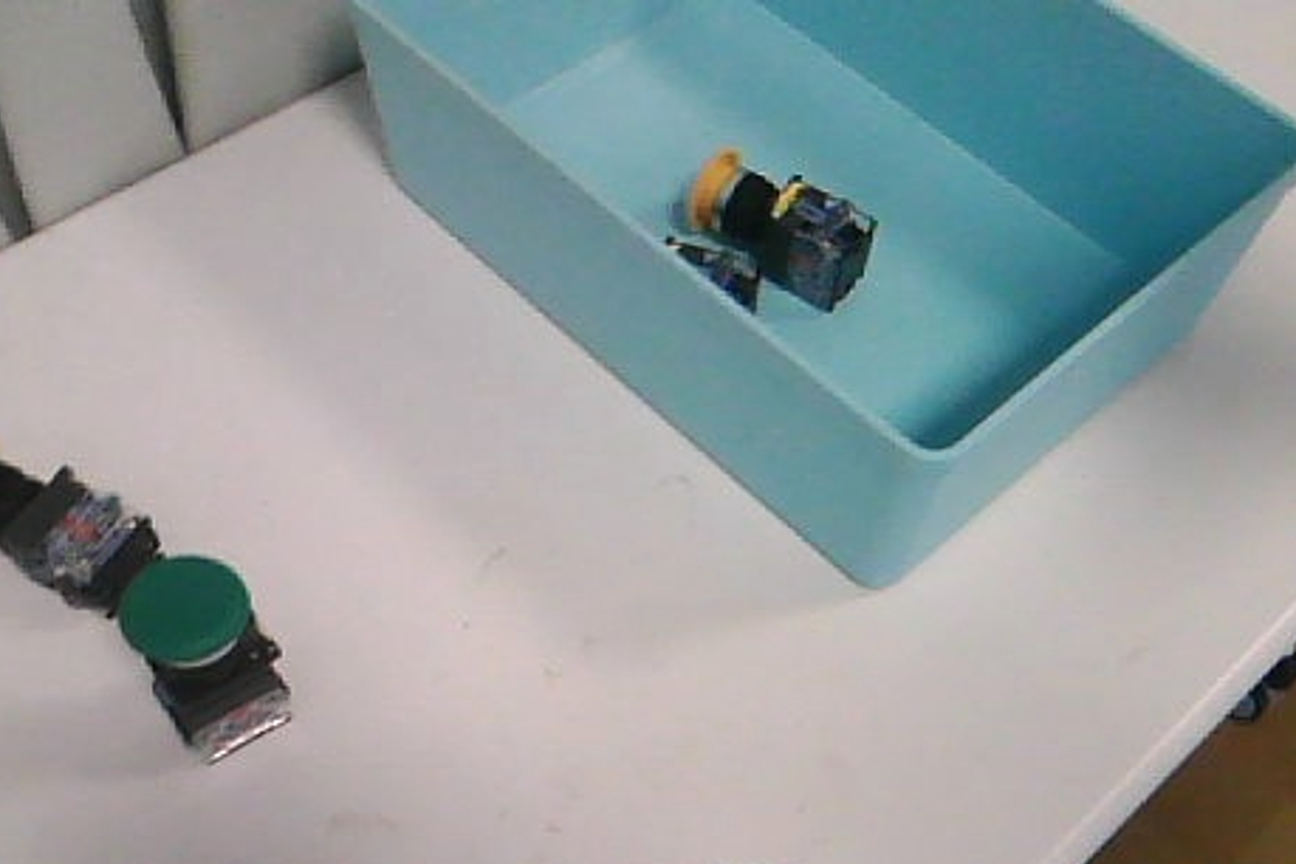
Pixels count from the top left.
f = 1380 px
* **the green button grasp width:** 4 cm
